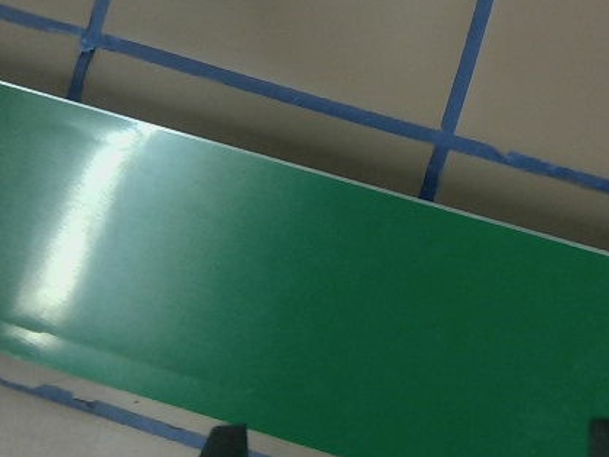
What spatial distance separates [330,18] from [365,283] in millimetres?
180

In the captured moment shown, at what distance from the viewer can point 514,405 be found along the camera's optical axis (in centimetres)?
36.0

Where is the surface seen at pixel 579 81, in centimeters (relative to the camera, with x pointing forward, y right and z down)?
(41.3, 17.3, -9.3)

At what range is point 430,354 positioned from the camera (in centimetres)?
36.6

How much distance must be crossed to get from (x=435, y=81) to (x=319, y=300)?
16.3 centimetres

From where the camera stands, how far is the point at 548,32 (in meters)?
0.414

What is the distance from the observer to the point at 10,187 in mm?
399

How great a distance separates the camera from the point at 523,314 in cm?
35.7

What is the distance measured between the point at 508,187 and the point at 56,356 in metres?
0.287

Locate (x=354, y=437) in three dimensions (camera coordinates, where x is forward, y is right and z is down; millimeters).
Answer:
(374, 27, 114)

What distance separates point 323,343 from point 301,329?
0.047 feet

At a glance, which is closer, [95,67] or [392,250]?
[392,250]

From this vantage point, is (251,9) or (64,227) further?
(251,9)

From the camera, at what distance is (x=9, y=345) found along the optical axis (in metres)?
0.402

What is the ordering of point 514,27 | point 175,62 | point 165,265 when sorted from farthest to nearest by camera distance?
point 175,62 → point 514,27 → point 165,265

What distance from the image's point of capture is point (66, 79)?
464 mm

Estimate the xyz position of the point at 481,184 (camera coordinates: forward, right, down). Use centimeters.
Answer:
(42.7, 11.3, -2.8)

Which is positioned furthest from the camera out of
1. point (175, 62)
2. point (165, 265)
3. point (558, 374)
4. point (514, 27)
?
point (175, 62)

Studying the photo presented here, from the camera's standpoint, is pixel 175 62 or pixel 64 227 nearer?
pixel 64 227

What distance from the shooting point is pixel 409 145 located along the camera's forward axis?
432 mm

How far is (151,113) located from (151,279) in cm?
12.6

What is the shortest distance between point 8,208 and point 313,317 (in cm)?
18.4

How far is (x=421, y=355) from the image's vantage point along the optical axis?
1.203 feet
